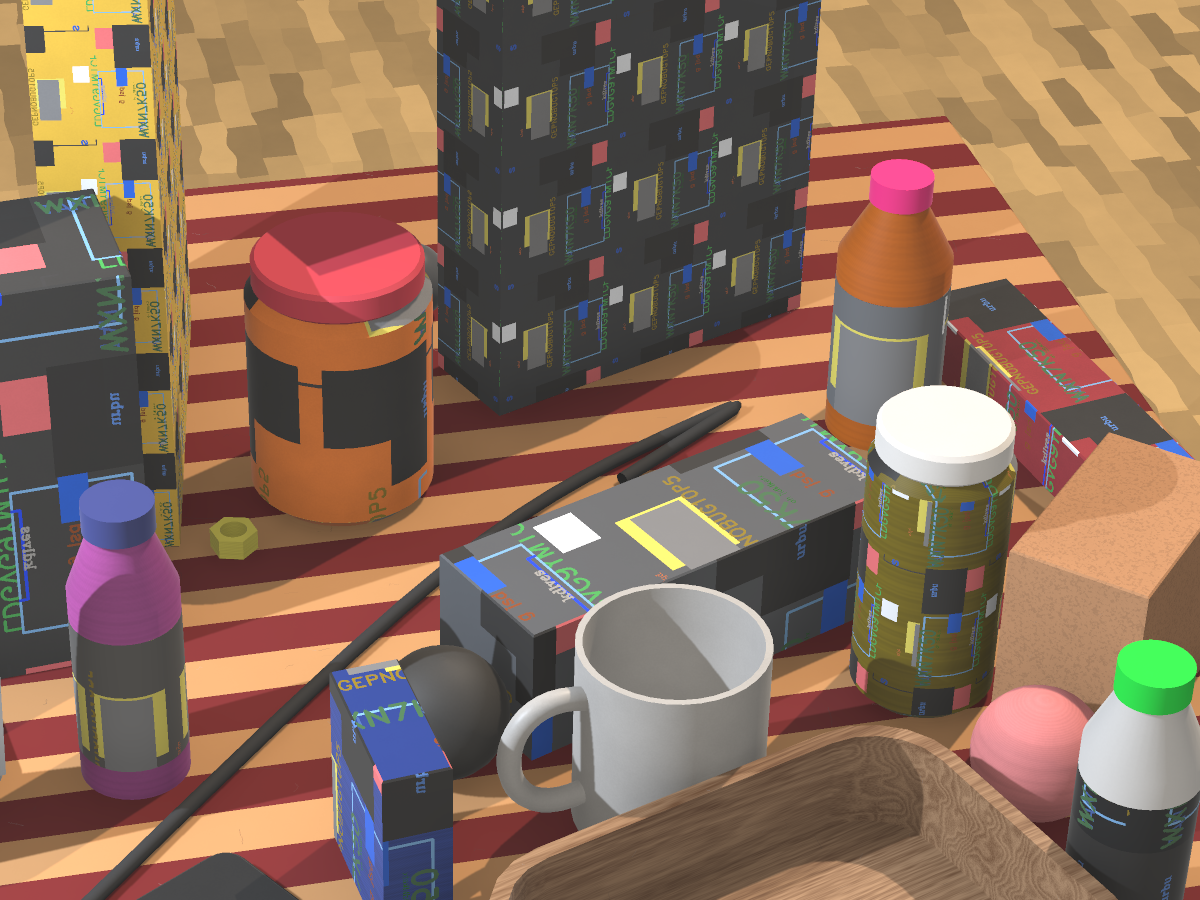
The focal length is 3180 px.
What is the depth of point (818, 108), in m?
3.472
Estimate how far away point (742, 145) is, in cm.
157.9
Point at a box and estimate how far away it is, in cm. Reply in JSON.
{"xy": [664, 528], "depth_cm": 137.9}
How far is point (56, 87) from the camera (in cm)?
133.5
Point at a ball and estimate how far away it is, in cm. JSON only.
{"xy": [1031, 748], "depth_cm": 129.1}
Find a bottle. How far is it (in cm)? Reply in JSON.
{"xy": [888, 301], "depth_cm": 150.4}
